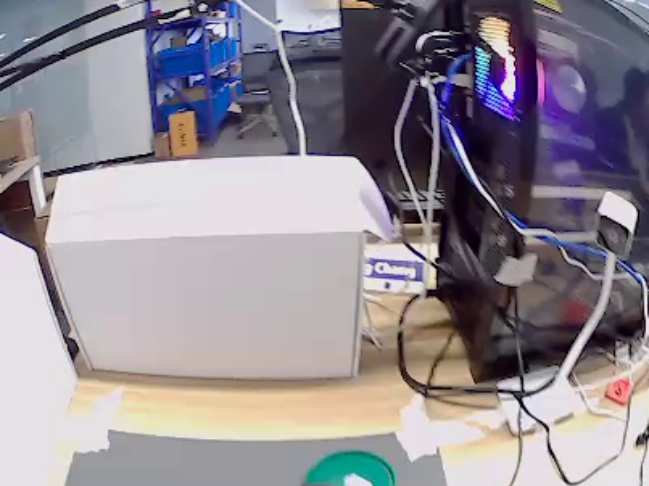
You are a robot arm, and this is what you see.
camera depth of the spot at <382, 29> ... 57.7 cm.
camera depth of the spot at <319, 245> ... 42.4 cm.
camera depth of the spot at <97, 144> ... 414.6 cm.
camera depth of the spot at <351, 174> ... 44.4 cm.
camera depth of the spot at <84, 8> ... 347.2 cm.
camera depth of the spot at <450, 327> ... 58.8 cm.
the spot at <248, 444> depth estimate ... 42.0 cm.
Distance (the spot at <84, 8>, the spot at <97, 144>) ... 165.5 cm.
